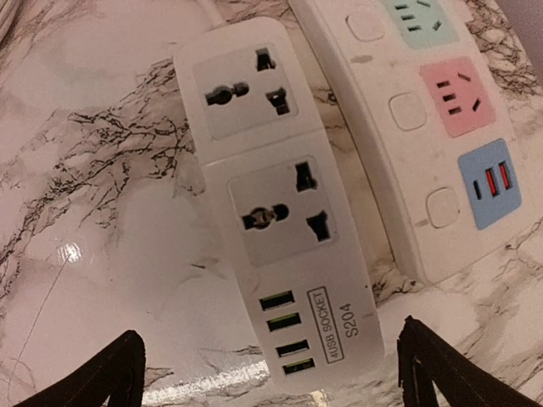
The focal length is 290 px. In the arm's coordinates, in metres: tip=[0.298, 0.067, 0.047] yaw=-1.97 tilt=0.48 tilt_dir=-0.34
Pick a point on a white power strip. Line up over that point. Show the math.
White power strip: at (280, 203)
Going straight down, the gripper lands at: (268, 334)
Offset right in the picture ≈ 0.004 m
Offset up in the picture ≈ 0.052 m
Picture right, in the arm's axes = (cos(yaw), sin(yaw)) = (cos(-1.97), sin(-1.97)) = (-0.389, -0.921)
Picture up, in the arm's axes = (-sin(yaw), cos(yaw)) = (0.921, -0.389)
Move = offset right × picture right + offset up × picture up = 0.004 × (-0.389, -0.921) + 0.052 × (0.921, -0.389) = (0.046, -0.024) m
Target = tip + move = (0.298, 0.067) + (0.046, -0.024) = (0.344, 0.043) m
Length of the move = √(0.046² + (-0.024)²) = 0.052 m
Already lined up (within 0.02 m)? 0.052 ≥ 0.02, so no
